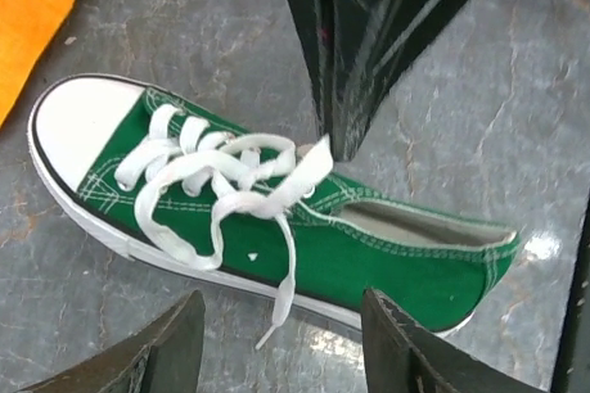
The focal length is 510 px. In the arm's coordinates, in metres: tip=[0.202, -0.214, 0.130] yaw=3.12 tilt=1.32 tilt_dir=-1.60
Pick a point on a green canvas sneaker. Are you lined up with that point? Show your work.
Green canvas sneaker: at (198, 197)
Going straight down, the gripper lands at: (276, 376)
Error right in the image ≈ -0.039 m
Error up in the image ≈ 0.075 m
Image right, in the arm's axes = (cos(yaw), sin(yaw)) = (cos(3.12), sin(3.12)) = (-1.000, 0.022)
Image up, in the arm's axes = (-sin(yaw), cos(yaw)) = (-0.022, -1.000)
Move = error right · image right + error up · image up = -0.039 · (-1.000, 0.022) + 0.075 · (-0.022, -1.000) = (0.037, -0.076) m
New position = tip + move = (0.202, -0.214) + (0.037, -0.076) = (0.239, -0.290) m
Distance to move = √(0.037² + (-0.076)²) = 0.085 m
Lined up (within 0.02 m)? 0.085 ≥ 0.02, so no
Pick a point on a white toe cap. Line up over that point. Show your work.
White toe cap: at (81, 109)
Going straight down, the gripper lands at: (276, 376)
Error right in the image ≈ -0.105 m
Error up in the image ≈ 0.129 m
Image right, in the arm's axes = (cos(yaw), sin(yaw)) = (cos(3.12), sin(3.12)) = (-1.000, 0.022)
Image up, in the arm's axes = (-sin(yaw), cos(yaw)) = (-0.022, -1.000)
Move = error right · image right + error up · image up = -0.105 · (-1.000, 0.022) + 0.129 · (-0.022, -1.000) = (0.102, -0.131) m
New position = tip + move = (0.202, -0.214) + (0.102, -0.131) = (0.304, -0.345) m
Distance to move = √(0.102² + (-0.131)²) = 0.166 m
Lined up before the move (within 0.02 m)? 0.166 ≥ 0.02, so no
